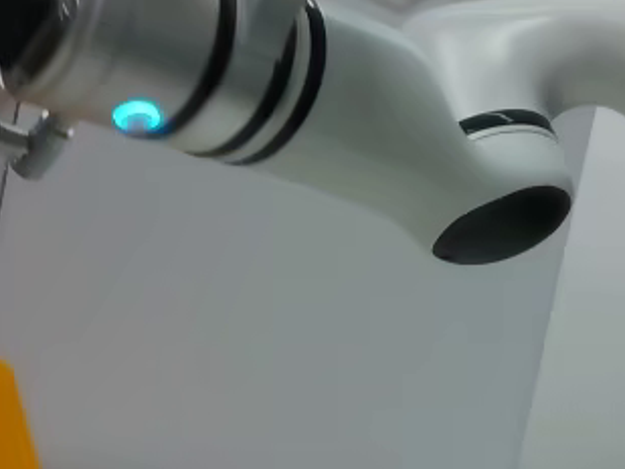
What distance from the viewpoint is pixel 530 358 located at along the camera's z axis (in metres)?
0.806

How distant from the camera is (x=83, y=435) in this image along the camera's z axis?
857 millimetres

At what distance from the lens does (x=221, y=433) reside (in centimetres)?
83.7

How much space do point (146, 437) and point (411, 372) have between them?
19.1 centimetres

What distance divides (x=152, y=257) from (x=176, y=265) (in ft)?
0.061

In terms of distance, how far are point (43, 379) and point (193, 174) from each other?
181mm

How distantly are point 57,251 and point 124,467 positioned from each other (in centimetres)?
16.1

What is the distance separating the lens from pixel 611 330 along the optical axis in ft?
7.729

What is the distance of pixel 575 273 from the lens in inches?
93.47

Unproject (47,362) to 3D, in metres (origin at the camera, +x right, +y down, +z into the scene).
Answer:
(-0.189, 0.091, 0.867)

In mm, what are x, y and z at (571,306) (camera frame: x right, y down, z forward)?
(492, 138, 2373)

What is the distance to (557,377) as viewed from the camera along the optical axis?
7.760 ft

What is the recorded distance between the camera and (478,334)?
2.658 feet

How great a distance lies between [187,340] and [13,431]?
318 mm

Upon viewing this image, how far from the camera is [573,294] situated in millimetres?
2373

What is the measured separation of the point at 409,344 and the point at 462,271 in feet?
0.194

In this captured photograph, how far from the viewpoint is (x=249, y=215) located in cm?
84.4

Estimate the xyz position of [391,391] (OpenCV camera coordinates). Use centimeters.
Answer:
(5.3, 10.4, 81.7)
